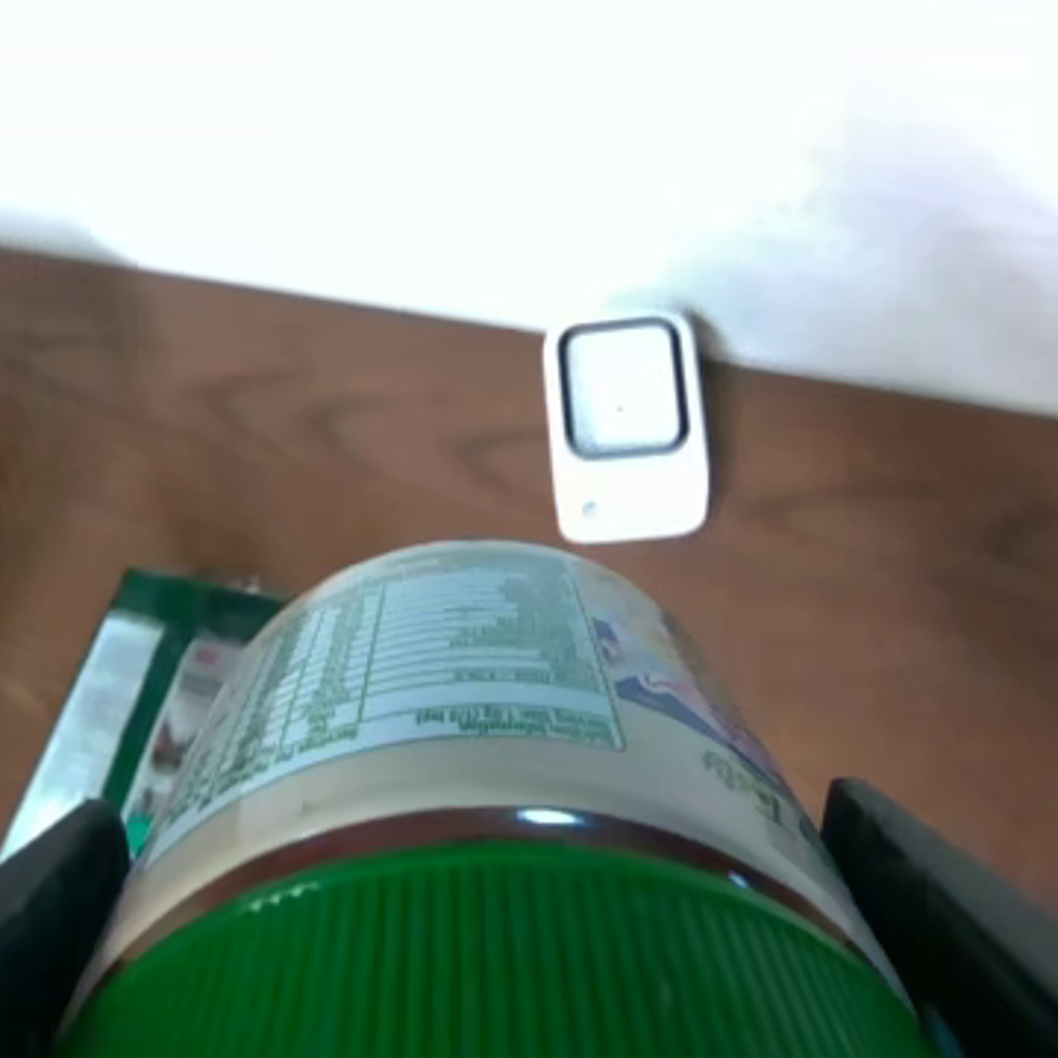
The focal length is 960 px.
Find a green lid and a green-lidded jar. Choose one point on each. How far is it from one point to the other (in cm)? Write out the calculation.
Green lid: at (456, 950), depth ≈ 6.1 cm
Green-lidded jar: at (483, 862), depth ≈ 6.5 cm
Difference in the image plane ≈ 0.5 cm
Depth difference = 6.5 − 6.1 = 0.4 cm
Distance = √(difference in the image plane² + depth difference²) = √(0.5² + 0.4²) = 0.6 cm
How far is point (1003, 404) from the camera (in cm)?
60.1
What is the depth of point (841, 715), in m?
0.53
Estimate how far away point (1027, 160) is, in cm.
45.0
